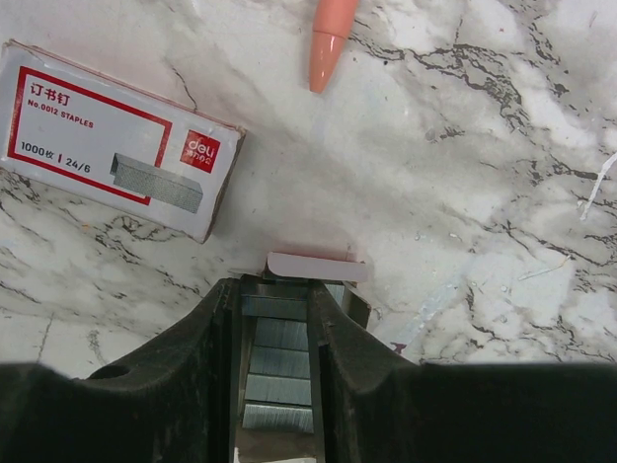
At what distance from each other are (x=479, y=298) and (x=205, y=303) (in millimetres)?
106

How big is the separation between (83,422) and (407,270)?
0.436 feet

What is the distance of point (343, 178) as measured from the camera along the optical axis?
14.6 centimetres

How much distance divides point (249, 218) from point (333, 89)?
0.051 meters

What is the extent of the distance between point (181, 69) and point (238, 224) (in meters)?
0.053

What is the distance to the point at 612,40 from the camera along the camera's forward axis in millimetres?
136

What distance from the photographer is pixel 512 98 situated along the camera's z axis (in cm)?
14.0

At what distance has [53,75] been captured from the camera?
0.376ft

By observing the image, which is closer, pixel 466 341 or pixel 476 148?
pixel 476 148

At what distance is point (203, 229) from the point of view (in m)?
0.131

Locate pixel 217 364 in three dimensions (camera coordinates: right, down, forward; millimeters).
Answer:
(-20, 29, 93)

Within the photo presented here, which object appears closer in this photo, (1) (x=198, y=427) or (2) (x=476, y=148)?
(1) (x=198, y=427)

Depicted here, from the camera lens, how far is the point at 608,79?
0.458 feet

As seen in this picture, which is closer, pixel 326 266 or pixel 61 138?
pixel 61 138

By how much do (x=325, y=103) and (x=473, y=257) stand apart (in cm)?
7.8

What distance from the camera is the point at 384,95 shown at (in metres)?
0.137

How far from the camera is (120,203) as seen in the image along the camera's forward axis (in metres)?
0.129

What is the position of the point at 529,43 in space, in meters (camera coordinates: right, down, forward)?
(0.068, -0.058, 0.134)

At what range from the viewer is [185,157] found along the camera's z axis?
0.410 feet

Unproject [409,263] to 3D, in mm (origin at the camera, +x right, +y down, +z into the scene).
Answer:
(37, 12, 159)

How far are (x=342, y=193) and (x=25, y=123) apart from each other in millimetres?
99

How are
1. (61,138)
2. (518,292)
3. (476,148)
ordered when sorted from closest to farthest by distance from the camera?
(61,138)
(476,148)
(518,292)

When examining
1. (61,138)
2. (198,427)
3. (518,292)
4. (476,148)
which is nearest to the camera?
(198,427)
